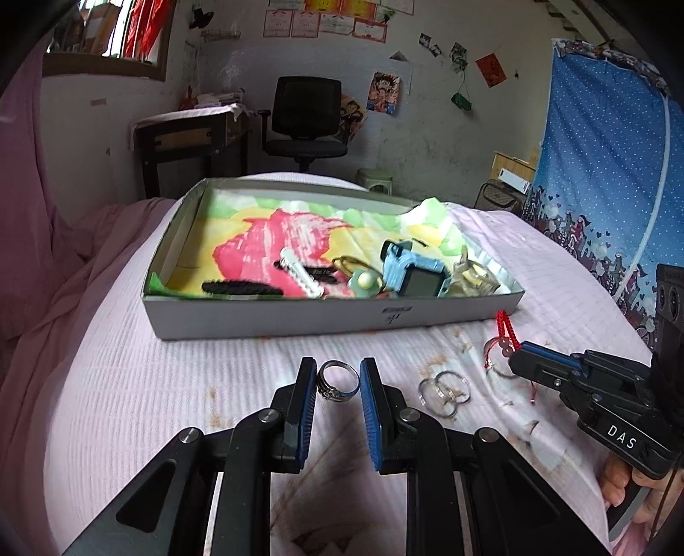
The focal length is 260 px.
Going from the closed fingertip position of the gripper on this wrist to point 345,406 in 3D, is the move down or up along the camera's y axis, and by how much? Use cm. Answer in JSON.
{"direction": "down", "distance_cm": 2.2}

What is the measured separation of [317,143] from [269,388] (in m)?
1.67

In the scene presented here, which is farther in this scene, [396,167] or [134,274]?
[396,167]

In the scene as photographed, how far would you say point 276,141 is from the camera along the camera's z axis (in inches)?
55.37

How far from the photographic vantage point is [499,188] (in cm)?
133.9

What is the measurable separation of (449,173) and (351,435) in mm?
2698

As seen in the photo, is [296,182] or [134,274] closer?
[134,274]

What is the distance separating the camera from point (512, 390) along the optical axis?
0.559 feet

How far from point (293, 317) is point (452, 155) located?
2.63 meters

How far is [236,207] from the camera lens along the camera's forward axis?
300mm

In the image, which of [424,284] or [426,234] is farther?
[426,234]

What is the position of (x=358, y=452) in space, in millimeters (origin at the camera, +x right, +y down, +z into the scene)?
(10, 72, 109)

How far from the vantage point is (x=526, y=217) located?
1207 millimetres

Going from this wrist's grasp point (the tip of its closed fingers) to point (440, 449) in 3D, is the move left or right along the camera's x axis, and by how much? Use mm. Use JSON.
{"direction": "right", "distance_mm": 30}

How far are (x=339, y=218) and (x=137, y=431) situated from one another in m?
0.33

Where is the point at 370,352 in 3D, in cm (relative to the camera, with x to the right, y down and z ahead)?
(2.1, 3.6, 17.2)

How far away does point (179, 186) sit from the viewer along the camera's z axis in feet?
4.01

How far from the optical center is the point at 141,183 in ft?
2.48

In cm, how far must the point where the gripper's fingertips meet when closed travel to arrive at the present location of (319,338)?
4.5

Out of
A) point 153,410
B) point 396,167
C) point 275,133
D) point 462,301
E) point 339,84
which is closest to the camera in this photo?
point 153,410

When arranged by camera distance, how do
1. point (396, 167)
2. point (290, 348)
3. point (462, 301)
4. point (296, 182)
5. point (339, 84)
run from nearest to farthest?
point (290, 348), point (462, 301), point (296, 182), point (339, 84), point (396, 167)

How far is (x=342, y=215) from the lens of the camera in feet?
1.17

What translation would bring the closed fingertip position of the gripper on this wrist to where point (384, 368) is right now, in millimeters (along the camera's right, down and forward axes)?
(30, 9, 31)

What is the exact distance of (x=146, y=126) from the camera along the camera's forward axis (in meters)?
0.60

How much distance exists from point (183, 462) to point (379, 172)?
2076 mm

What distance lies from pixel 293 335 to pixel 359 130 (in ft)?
7.14

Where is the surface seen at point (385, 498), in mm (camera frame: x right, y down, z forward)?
(21, 88, 91)
